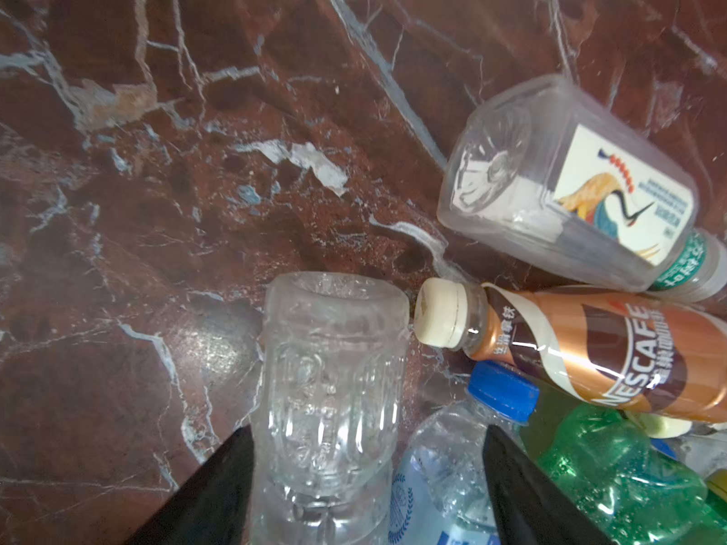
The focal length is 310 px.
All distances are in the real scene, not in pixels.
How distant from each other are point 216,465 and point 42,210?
13.9cm

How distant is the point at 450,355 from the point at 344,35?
0.170 metres

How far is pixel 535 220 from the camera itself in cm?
10.8

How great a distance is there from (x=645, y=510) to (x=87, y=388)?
0.893 feet

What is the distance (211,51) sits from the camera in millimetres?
141

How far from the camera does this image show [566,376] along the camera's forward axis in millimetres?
144

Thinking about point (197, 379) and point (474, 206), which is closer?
point (474, 206)

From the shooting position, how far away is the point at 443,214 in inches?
5.81

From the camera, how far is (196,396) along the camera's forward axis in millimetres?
158

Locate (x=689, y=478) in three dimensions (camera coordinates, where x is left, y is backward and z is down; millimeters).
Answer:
(-155, -142, 91)

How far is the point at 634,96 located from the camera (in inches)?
7.23

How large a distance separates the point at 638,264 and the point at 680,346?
0.044 meters

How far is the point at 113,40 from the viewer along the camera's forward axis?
0.134 metres

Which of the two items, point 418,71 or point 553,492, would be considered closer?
point 553,492

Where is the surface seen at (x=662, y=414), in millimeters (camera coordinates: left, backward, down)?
(-149, -150, 66)

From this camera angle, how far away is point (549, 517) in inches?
2.41
